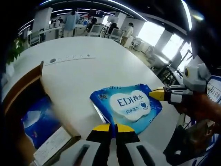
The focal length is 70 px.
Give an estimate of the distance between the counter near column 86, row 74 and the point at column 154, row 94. 25.2 centimetres
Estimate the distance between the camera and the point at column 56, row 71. 22.8 centimetres
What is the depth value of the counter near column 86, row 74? 27.4 centimetres
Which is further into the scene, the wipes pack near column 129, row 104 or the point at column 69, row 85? the point at column 69, row 85
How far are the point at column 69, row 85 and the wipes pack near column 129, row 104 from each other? 20.5 centimetres
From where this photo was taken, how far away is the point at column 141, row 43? 320.9 centimetres
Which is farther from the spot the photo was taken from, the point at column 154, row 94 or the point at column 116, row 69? the point at column 116, row 69
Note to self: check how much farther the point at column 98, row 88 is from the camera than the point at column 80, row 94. 3.9 centimetres
